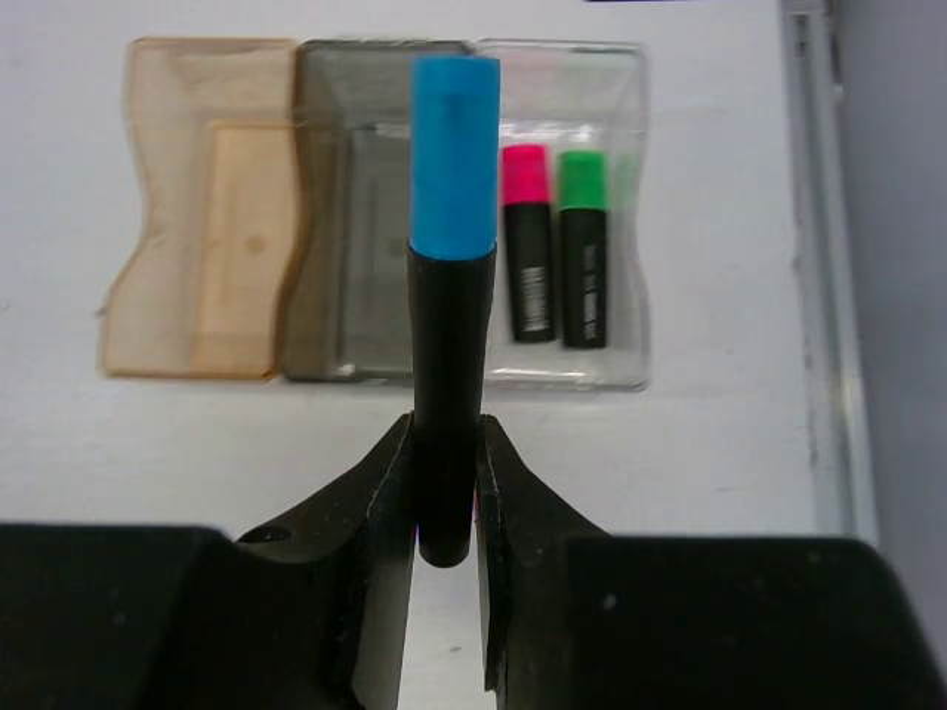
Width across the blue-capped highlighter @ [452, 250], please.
Best guess: 1.4 centimetres.

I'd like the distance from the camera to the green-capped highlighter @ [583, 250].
Roughly 29.8 centimetres from the viewpoint.

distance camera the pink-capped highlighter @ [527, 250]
30.1 centimetres.

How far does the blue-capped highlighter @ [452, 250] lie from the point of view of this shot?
9.7 centimetres or so.

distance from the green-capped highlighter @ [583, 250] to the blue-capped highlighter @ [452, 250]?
Just about 21.4 centimetres.

